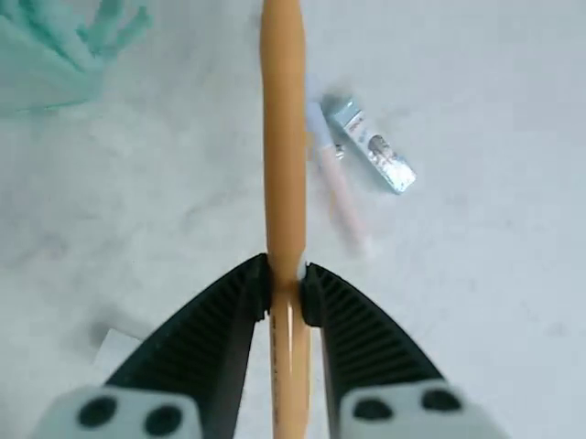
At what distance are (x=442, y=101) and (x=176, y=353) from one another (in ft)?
0.70

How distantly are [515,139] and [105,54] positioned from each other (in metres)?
0.24

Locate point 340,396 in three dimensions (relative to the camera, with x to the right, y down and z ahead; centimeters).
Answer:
(0.7, 3.6, 8.3)

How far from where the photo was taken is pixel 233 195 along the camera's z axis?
220 mm

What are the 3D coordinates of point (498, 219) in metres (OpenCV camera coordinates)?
(0.126, -0.001, 0.266)

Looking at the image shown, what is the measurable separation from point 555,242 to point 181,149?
248 millimetres

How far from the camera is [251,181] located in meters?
0.22

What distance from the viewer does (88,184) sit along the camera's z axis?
0.665 ft

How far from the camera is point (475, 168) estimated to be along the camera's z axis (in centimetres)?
25.6

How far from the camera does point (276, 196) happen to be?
125 millimetres

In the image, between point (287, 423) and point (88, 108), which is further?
point (88, 108)

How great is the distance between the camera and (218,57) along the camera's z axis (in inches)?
8.23

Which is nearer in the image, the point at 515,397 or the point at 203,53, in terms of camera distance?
the point at 203,53

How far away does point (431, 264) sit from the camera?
25.9cm

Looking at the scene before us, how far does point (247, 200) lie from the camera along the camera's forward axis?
0.22 metres

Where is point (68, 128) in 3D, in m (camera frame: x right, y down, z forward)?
(-0.111, -0.043, 0.197)

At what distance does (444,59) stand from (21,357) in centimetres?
27.6

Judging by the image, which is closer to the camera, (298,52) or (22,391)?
(298,52)

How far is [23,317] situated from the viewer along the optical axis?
0.666 feet

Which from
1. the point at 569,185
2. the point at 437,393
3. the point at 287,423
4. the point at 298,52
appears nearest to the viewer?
the point at 437,393

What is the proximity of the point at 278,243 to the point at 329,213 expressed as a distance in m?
0.11

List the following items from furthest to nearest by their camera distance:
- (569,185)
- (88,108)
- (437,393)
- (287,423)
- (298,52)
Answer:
(569,185)
(88,108)
(287,423)
(298,52)
(437,393)
